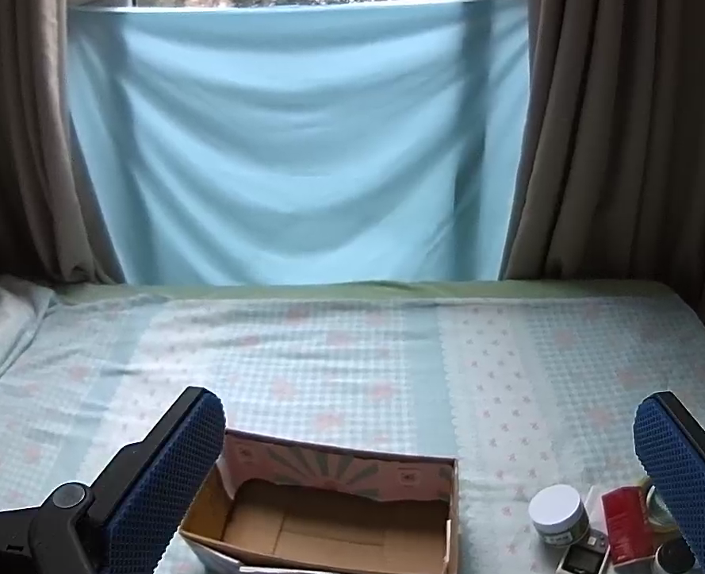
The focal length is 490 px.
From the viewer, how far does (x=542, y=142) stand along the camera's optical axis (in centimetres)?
93.8

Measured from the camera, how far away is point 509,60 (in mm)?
1033

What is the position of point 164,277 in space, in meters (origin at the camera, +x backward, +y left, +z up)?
(-1.408, 0.573, 0.022)

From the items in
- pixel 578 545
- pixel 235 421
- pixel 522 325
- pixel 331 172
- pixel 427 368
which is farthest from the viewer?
pixel 331 172

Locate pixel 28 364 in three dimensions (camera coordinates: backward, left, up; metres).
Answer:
(-0.885, 0.712, -0.177)

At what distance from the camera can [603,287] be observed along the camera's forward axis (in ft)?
3.36

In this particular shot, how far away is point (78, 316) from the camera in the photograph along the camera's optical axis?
1013 millimetres

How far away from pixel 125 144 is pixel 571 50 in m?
1.13

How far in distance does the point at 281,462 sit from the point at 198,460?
22.33 inches

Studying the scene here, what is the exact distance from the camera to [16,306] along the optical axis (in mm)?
966

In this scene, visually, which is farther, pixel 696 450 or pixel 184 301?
pixel 184 301

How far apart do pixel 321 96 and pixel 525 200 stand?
542 mm

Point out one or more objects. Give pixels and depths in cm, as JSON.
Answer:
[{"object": "cardboard box", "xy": [323, 521], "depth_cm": 60.9}]

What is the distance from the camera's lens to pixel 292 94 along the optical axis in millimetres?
1119

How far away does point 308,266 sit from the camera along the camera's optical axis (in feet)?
4.40

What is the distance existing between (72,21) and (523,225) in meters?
1.29

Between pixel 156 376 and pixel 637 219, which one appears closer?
pixel 156 376

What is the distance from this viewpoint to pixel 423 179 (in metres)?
1.21
